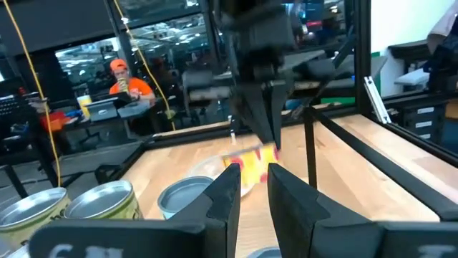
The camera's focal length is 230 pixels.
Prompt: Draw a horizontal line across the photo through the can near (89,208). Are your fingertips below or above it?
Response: above

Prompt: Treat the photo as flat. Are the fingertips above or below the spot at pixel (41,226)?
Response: above

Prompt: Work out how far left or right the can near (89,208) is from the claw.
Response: left 16.2 centimeters

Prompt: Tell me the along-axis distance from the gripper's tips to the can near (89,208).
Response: about 10.7 centimeters

